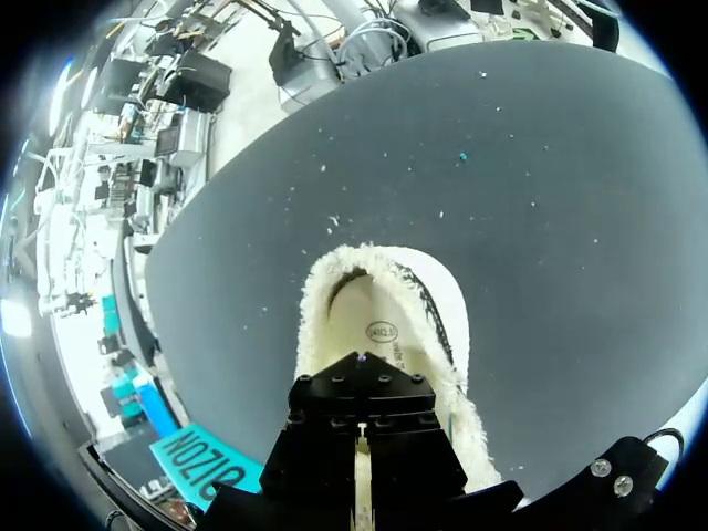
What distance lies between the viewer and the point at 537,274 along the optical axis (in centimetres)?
9.8

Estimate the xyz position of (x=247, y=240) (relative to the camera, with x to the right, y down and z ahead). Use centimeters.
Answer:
(-9.6, -2.6, 18.2)

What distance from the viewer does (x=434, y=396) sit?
0.07 metres

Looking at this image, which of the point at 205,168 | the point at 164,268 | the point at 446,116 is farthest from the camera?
the point at 205,168

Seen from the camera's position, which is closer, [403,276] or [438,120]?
[403,276]

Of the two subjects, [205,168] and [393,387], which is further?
[205,168]

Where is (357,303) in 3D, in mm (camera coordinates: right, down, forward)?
(-1, 16, 114)

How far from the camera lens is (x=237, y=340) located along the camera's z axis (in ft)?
0.69

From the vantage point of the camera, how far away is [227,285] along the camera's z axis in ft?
0.67

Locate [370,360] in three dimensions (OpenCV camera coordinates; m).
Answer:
(0.005, 0.041, 0.103)

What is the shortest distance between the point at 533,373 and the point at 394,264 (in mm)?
112

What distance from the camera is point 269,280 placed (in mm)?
175

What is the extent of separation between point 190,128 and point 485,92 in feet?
6.42

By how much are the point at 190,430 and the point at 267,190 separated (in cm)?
56.4

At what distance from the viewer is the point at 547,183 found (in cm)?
8.9

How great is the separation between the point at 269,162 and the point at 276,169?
0.01 m

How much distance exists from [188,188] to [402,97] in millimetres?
1970

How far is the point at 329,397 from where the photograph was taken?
75 millimetres

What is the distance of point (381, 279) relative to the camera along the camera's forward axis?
3.34 inches

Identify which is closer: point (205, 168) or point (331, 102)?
point (331, 102)

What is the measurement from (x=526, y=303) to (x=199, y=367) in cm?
39.9

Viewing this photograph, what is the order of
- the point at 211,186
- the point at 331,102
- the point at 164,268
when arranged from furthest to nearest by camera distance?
the point at 164,268, the point at 211,186, the point at 331,102

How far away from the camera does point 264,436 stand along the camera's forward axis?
22.5cm
